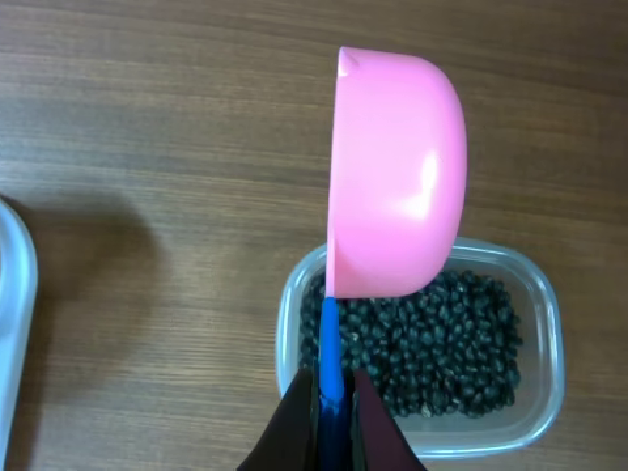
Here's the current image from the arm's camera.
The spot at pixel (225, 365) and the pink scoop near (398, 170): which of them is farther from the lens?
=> My answer is the spot at pixel (225, 365).
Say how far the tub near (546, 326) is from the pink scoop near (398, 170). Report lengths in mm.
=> That's roughly 194mm.
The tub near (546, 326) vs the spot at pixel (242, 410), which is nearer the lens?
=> The tub near (546, 326) is nearer.
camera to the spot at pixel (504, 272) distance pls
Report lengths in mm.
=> The camera is 256mm from the spot at pixel (504, 272).
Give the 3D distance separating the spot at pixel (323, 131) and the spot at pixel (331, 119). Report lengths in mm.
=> It's about 13mm.
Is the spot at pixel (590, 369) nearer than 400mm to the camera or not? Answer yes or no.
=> yes
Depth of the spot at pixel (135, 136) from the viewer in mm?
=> I'd say 335mm.
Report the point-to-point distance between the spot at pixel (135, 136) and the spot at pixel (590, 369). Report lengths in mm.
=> 389mm
